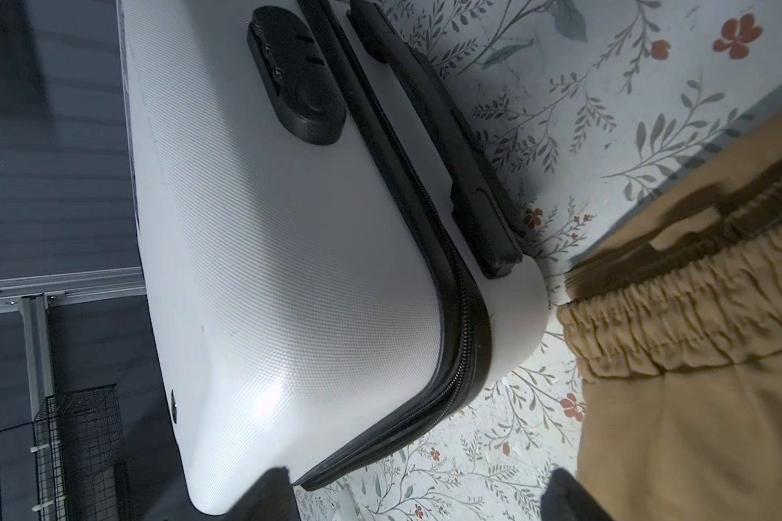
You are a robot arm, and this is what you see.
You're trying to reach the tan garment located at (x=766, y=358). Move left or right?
right

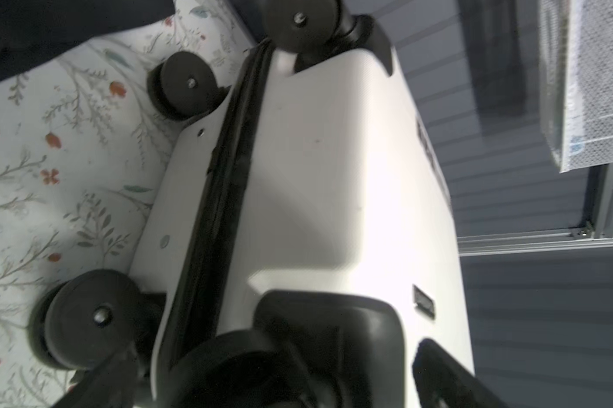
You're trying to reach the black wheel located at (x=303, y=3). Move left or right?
right

